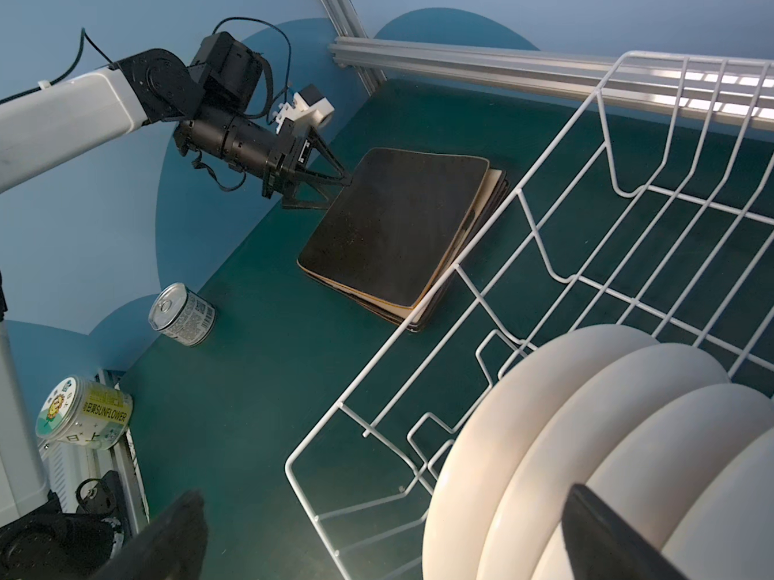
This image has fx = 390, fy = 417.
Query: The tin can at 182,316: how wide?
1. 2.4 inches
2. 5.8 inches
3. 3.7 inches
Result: 3
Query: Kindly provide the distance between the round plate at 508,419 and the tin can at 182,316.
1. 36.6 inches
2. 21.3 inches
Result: 2
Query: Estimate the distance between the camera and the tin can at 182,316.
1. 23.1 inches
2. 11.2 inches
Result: 1
